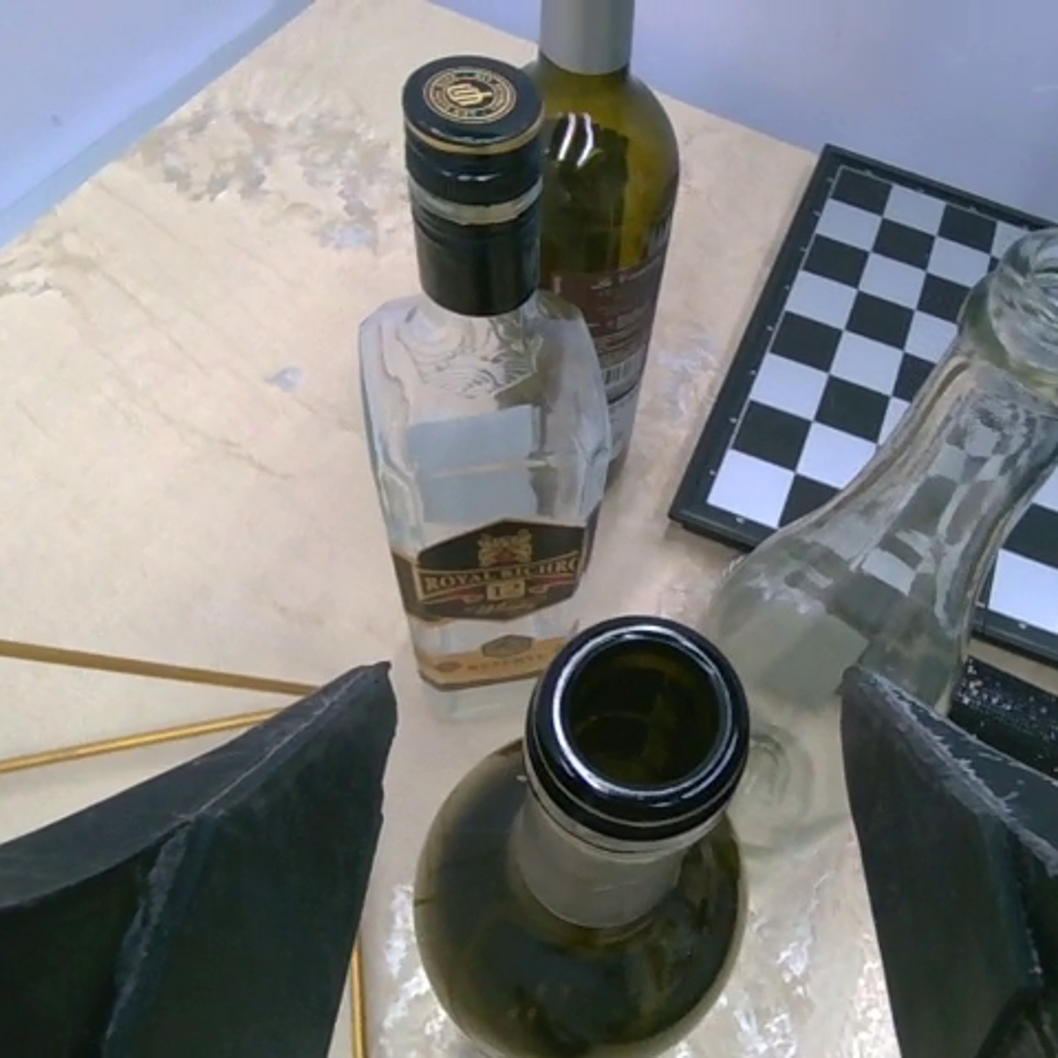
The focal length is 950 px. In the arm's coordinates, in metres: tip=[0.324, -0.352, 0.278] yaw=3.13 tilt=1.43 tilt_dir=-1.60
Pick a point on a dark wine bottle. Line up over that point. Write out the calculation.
Dark wine bottle: pixel (578, 891)
Spot straight below the gripper: (616, 692)
Offset right in the image ≈ -0.004 m
Offset up in the image ≈ -0.025 m
Image right, in the arm's axes = (cos(yaw), sin(yaw)) = (cos(3.13), sin(3.13)) = (-1.000, 0.012)
Image up, in the arm's axes = (-sin(yaw), cos(yaw)) = (-0.012, -1.000)
Move = offset right · image right + offset up · image up = -0.004 · (-1.000, 0.012) + (-0.025) · (-0.012, -1.000) = (0.004, 0.025) m
Goal = tip + move = (0.324, -0.352) + (0.004, 0.025) = (0.328, -0.327) m
Distance to move = √(0.004² + 0.025²) = 0.025 m
Lined up to begin with (within 0.02 m)? 0.025 ≥ 0.02, so no
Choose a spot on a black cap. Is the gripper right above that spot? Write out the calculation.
Black cap: pixel (474, 100)
Spot straight below the gripper: (616, 692)
Offset right in the image ≈ -0.034 m
Offset up in the image ≈ 0.117 m
Image right, in the arm's axes = (cos(yaw), sin(yaw)) = (cos(3.13), sin(3.13)) = (-1.000, 0.012)
Image up, in the arm's axes = (-sin(yaw), cos(yaw)) = (-0.012, -1.000)
Move = offset right · image right + offset up · image up = -0.034 · (-1.000, 0.012) + 0.117 · (-0.012, -1.000) = (0.033, -0.117) m
Goal = tip + move = (0.324, -0.352) + (0.033, -0.117) = (0.357, -0.469) m
Distance to move = √(0.033² + (-0.117)²) = 0.122 m
Lined up (within 0.02 m)? 0.122 ≥ 0.02, so no
